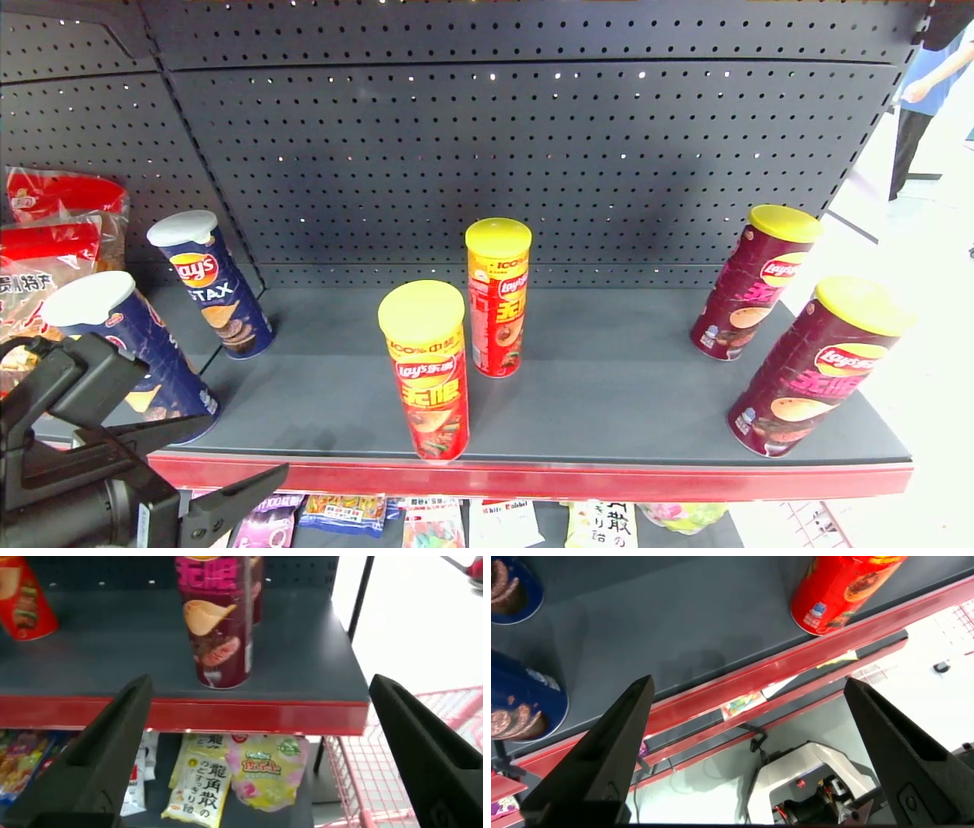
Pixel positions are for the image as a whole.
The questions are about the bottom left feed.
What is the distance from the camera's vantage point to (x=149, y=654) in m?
0.380

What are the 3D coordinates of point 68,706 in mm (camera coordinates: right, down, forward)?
(-199, 16, 323)

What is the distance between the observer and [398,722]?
0.344ft

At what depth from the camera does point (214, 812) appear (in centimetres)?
62.0

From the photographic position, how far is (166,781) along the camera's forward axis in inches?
27.20

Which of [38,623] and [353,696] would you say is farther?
[38,623]

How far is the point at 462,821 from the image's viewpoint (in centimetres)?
7.3

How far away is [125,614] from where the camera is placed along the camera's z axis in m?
0.473

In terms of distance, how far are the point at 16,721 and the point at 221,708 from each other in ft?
0.812

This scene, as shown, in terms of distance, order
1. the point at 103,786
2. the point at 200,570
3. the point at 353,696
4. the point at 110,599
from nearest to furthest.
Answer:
the point at 103,786 → the point at 200,570 → the point at 353,696 → the point at 110,599

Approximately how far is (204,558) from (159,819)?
581mm

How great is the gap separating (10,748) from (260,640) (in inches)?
29.70

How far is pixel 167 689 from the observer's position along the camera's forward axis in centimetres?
32.0

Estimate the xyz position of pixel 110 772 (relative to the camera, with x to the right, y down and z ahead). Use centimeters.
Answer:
(-3.9, 2.4, 8.3)

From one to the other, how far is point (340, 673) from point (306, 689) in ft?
0.167

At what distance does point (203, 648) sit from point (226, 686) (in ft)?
0.167

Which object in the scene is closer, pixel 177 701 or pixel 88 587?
pixel 177 701

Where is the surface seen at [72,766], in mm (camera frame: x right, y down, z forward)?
(-46, 20, 76)

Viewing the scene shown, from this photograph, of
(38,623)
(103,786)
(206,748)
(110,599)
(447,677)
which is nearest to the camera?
(103,786)

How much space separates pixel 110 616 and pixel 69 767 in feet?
1.499

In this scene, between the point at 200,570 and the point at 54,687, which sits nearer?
the point at 200,570

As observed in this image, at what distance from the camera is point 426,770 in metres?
0.088

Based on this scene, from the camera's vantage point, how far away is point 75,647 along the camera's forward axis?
402mm
